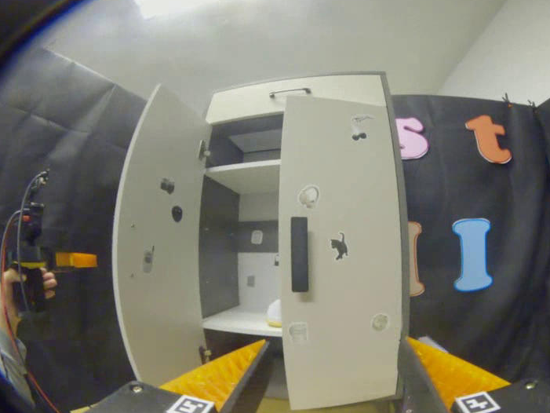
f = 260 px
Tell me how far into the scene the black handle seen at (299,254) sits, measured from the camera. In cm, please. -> 42.6 cm
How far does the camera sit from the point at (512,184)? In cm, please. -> 70.3 cm
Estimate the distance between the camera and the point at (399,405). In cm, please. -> 36.6 cm
